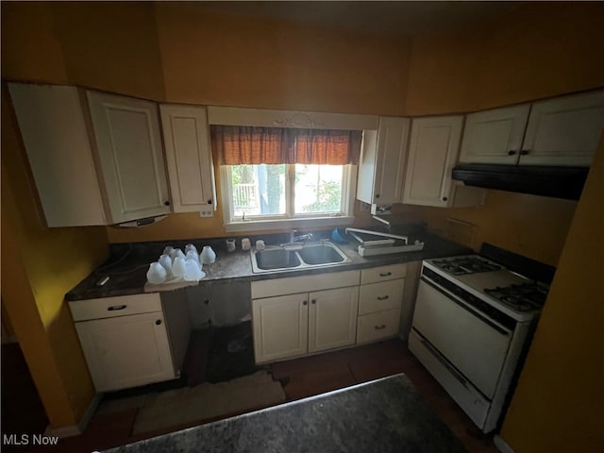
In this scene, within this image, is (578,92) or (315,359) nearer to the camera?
(578,92)

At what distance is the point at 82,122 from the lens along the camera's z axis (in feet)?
4.07

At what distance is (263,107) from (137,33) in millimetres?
798

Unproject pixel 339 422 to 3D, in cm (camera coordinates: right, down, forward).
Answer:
(11, 59, 73)

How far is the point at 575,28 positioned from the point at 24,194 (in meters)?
2.87

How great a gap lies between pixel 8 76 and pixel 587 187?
2620 millimetres

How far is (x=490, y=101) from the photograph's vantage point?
5.20 feet

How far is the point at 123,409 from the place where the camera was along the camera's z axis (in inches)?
65.9

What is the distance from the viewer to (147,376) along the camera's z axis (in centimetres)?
171

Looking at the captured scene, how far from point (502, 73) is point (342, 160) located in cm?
115

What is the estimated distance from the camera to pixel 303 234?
2289 millimetres

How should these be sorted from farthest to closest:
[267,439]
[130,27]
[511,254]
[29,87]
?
[511,254]
[130,27]
[29,87]
[267,439]

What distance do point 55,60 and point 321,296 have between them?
200 centimetres

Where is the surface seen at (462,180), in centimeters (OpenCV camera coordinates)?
(115, -33, 174)

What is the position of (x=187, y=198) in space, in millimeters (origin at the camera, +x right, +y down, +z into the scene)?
(-830, -201, 1757)

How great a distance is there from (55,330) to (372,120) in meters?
2.47

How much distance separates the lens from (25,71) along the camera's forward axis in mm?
1118

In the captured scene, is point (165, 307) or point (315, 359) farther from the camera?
point (315, 359)

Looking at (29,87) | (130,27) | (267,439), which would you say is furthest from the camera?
(130,27)

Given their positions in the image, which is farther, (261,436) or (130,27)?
(130,27)

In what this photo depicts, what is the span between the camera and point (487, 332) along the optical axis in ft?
4.75

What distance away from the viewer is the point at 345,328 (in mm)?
2043

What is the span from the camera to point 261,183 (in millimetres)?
2186
